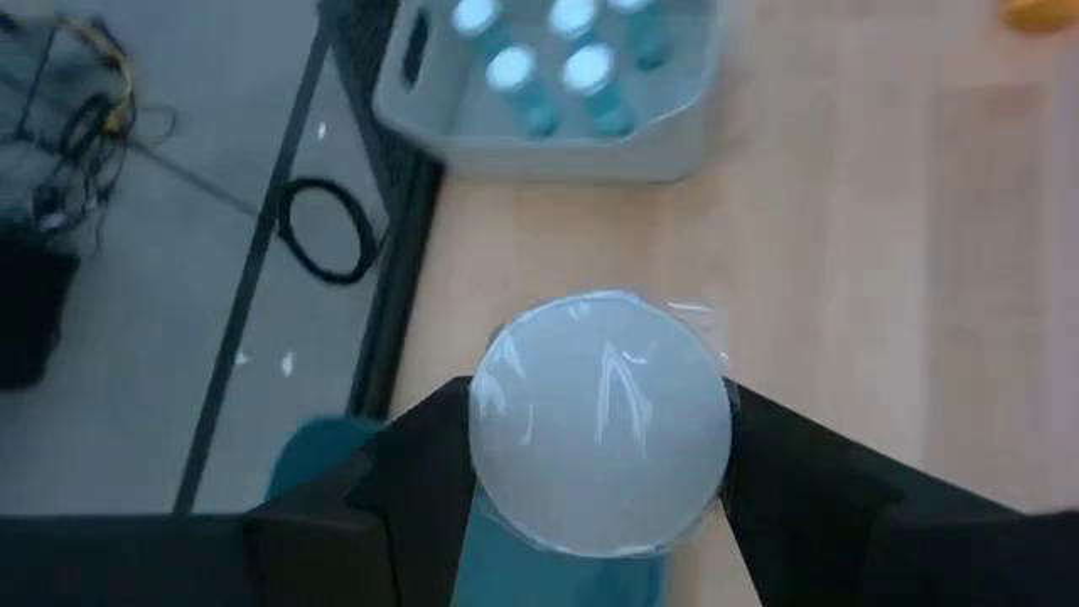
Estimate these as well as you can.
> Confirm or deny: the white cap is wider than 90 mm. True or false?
false
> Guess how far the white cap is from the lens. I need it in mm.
90
